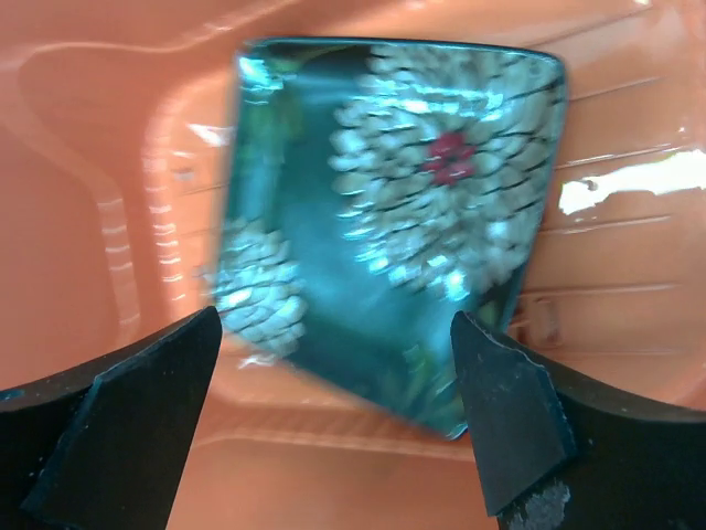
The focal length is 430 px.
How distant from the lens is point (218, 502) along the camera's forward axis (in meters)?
0.24

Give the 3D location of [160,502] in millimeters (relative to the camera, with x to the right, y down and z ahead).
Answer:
(-48, 57, 106)

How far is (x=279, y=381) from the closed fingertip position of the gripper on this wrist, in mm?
180

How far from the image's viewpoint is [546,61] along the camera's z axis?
0.625 feet

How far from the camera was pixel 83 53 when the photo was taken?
0.23 m

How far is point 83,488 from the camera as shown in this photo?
0.247 feet

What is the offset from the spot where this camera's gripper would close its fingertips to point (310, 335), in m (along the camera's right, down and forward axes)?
(-0.019, 0.021, 0.110)

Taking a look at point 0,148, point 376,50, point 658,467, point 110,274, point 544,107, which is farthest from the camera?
point 110,274

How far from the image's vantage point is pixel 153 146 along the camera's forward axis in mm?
318

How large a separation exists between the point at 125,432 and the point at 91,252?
24.8cm

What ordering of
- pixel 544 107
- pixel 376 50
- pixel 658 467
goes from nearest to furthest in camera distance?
pixel 658 467, pixel 544 107, pixel 376 50

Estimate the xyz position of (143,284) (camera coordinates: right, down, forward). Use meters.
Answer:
(-0.157, 0.009, 0.323)

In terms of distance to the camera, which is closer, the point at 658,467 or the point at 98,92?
the point at 658,467

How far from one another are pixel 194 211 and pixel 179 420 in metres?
0.24

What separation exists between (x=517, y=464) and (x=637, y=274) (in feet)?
0.53

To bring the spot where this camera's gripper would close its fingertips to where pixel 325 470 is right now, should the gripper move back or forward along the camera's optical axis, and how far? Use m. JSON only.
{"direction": "forward", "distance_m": 0.090}

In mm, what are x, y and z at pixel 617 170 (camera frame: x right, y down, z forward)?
(127, -49, 206)

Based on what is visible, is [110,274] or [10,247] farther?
[110,274]

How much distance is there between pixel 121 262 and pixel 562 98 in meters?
0.30

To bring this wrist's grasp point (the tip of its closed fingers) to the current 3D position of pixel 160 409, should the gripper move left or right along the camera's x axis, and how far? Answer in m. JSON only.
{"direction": "left", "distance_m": 0.041}

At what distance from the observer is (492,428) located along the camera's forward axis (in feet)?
0.36

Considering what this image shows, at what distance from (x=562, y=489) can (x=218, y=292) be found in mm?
249

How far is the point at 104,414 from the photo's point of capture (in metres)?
0.08

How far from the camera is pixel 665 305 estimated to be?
205 millimetres

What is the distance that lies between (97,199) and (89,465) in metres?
0.27

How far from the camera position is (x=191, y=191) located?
32.4 centimetres

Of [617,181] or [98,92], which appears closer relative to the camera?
[617,181]
